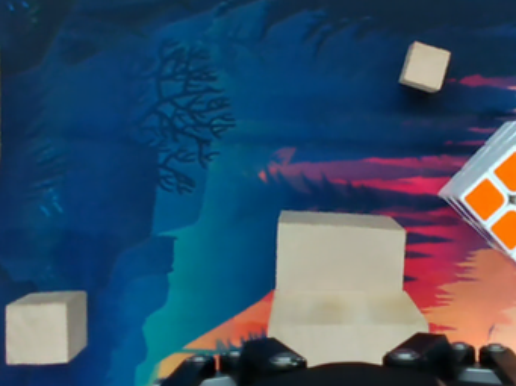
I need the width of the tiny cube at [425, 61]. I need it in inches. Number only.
0.9

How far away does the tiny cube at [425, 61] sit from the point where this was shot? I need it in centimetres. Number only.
34.8

